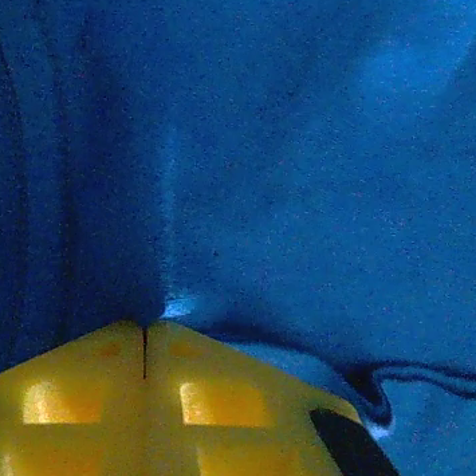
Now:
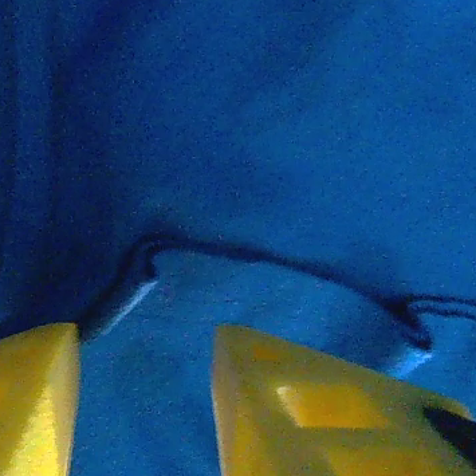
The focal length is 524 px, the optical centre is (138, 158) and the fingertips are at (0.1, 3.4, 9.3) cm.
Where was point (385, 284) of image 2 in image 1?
[351, 353]
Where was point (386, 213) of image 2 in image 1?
[349, 287]
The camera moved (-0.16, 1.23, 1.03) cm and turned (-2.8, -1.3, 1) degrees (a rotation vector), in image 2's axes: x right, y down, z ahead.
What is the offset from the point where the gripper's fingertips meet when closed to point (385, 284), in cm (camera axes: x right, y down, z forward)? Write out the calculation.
In image 1: (351, 353)
Lens distortion: small
With the camera's turn undone = (351, 353) rotated by (2.8, 1.3, -1) degrees = (364, 322)
Disparity in y = 322 - 284 = 38 px
Pixels from centre = 322 - 158 = 164 px
Depth = (focal length · move down - pixels from centre · move ahead) / disparity = (524 · 1.23 - 164 · 1.03) / 38 = (644.52 - 168.92) / 38 = 475.6 / 38 = 12.5 cm
Right of the camera = (x - centre x) · depth / focal length = (385 - 138) · 12.5 / 524 = 5.9 cm
Down from the camera = (y - centre y) · depth / focal length = (284 - 158) · 12.5 / 524 = 3.0 cm
From the fingertips = (right, down, depth) - fingertips = (5.9, 3.0, 12.5) - (0.1, 3.4, 9.3) = (5.8, -0.4, 3.2) cm
Between the fingers? no
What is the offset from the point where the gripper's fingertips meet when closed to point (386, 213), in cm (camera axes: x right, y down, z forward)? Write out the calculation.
In image 1: (349, 287)
Lens distortion: small
With the camera's turn undone = (349, 287) rotated by (2.8, 1.3, -1) degrees = (363, 257)
Disparity in y = 257 - 213 = 44 px
Pixels from centre = 257 - 158 = 99 px
Depth = (focal length · move down - pixels from centre · move ahead) / disparity = (524 · 1.23 - 99 · 1.03) / 44 = (644.52 - 101.97) / 44 = 542.55 / 44 = 12.3 cm
Right of the camera = (x - centre x) · depth / focal length = (386 - 138) · 12.3 / 524 = 5.8 cm
Down from the camera = (y - centre y) · depth / focal length = (213 - 158) · 12.3 / 524 = 1.3 cm
From the fingertips = (right, down, depth) - fingertips = (5.8, 1.3, 12.3) - (0.1, 3.4, 9.3) = (5.7, -2.1, 3.0) cm
Between the fingers? no
